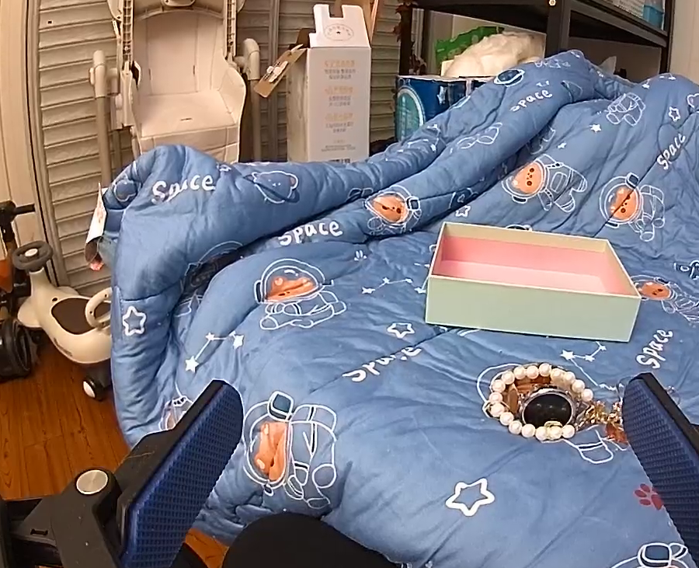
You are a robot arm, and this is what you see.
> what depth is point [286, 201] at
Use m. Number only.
0.523
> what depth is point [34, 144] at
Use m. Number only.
1.233
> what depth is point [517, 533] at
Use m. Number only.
0.228
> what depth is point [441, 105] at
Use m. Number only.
0.804
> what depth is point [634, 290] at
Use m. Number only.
0.389
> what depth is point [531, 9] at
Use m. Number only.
0.901
